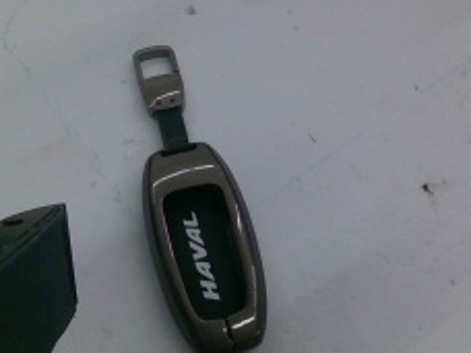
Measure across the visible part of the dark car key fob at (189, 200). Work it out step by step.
True size ~ 3.9 cm
Opposite edges: (145, 213), (239, 187)
Size in the image = sqrt((239 - 145)**2 + (213 - 187)**2) = 98 px
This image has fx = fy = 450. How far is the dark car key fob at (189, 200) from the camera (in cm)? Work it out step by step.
Depth = focal length * true size / size in the image = 450 * 3.9 / 98 = 17.9 cm
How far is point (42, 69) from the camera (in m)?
0.229
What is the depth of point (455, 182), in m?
0.208
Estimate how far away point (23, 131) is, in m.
0.212
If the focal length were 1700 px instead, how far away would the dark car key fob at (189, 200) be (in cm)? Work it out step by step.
Depth = focal length * true size / size in the image = 1700 * 3.9 / 98 = 67.7 cm
